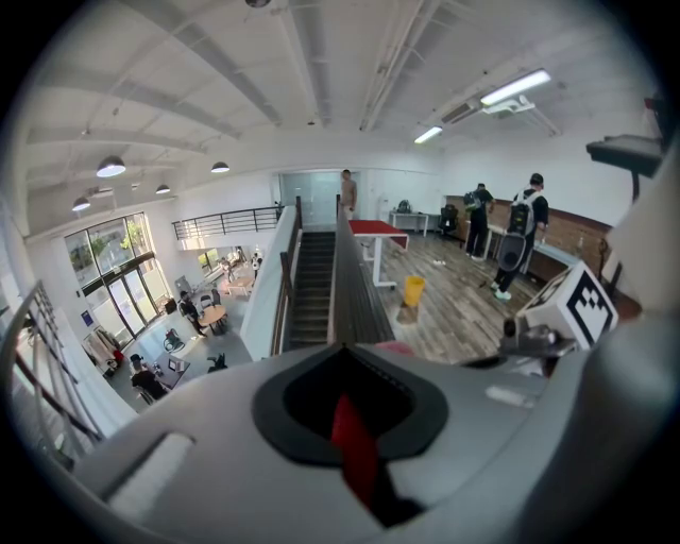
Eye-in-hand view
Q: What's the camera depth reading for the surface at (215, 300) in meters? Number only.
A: 4.02
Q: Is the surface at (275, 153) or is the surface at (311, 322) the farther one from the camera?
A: surface at (275, 153)
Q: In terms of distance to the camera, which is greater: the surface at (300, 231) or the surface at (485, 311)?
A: surface at (300, 231)
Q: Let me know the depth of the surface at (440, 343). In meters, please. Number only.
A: 1.04
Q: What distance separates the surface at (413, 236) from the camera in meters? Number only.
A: 4.34
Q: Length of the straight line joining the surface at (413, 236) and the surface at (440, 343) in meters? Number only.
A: 3.86
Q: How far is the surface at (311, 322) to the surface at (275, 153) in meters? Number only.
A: 4.80
